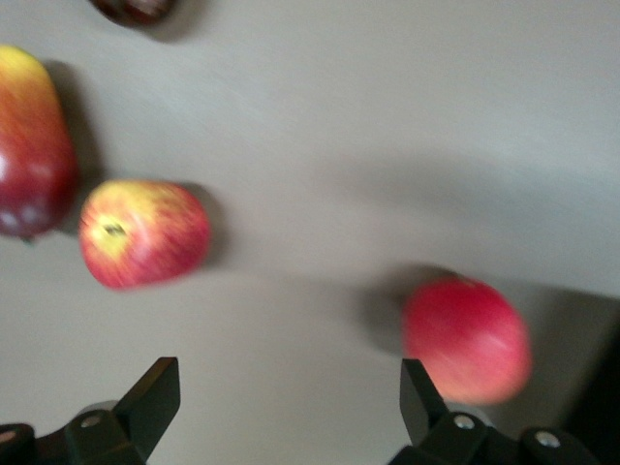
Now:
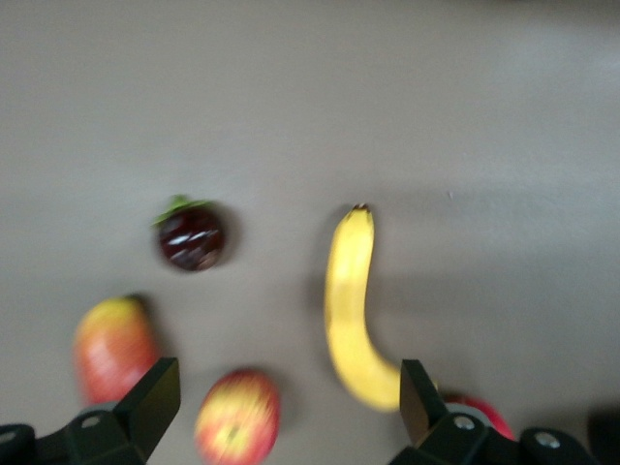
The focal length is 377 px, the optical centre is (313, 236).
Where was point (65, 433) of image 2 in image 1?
on the gripper
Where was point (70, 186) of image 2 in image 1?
out of view
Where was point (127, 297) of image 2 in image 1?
[43, 63]
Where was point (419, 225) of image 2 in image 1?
[470, 29]
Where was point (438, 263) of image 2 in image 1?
[482, 93]
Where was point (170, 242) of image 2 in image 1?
out of view
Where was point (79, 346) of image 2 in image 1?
out of view
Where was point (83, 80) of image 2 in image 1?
out of view
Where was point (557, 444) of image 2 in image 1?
on the gripper
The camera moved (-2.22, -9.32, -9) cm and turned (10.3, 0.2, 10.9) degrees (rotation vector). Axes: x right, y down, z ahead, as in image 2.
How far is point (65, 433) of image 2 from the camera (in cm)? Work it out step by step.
In image 1: it moves with the camera, so can't triangulate
Depth by eye ≈ 9.9 cm
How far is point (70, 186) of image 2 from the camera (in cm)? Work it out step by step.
In image 1: out of view, so can't triangulate
Depth by eye ≈ 34.9 cm
